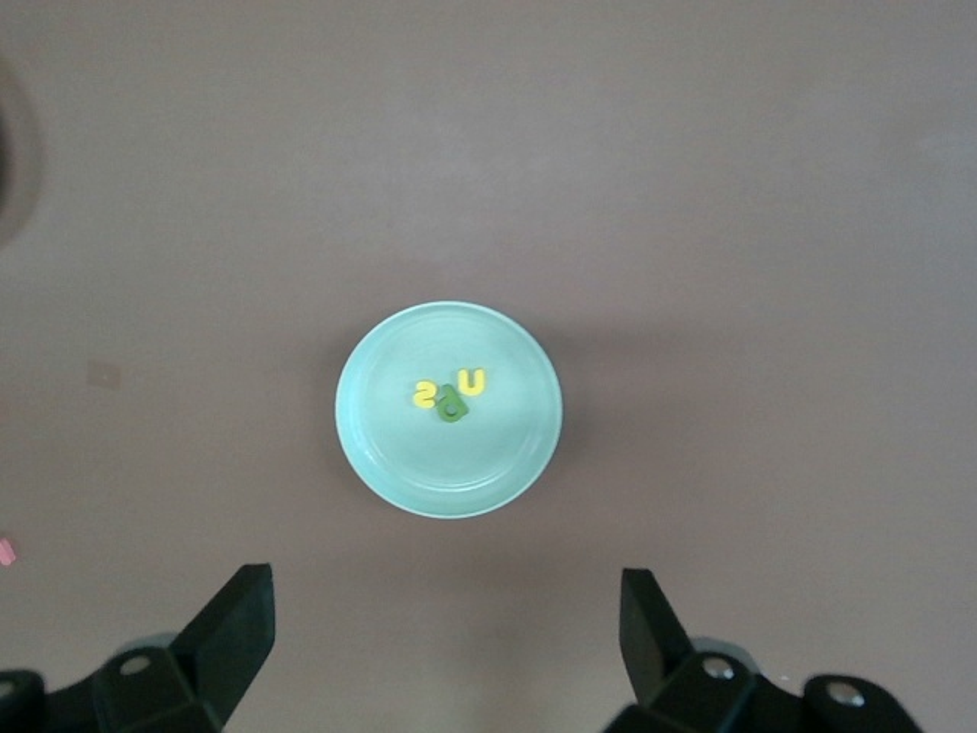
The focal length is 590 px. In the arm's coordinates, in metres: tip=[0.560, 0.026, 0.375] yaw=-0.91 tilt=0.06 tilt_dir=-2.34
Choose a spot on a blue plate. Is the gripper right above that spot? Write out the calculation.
Blue plate: pixel (449, 403)
Where the gripper would land: (472, 361)
Error right in the picture ~ -0.021 m
Error up in the picture ~ -0.038 m
Picture right, in the arm's axes = (cos(yaw), sin(yaw)) = (cos(-0.91), sin(-0.91)) = (0.614, -0.790)
Picture up, in the arm's axes = (-sin(yaw), cos(yaw)) = (0.790, 0.614)
Move = error right * picture right + error up * picture up = -0.021 * (0.614, -0.790) + (-0.038) * (0.790, 0.614) = (-0.043, -0.007) m
Target = tip + move = (0.560, 0.026) + (-0.043, -0.007) = (0.517, 0.019) m
Distance to move = sqrt((-0.043)**2 + (-0.007)**2) = 0.044 m
Lined up (within 0.02 m)? 0.044 >= 0.02, so no
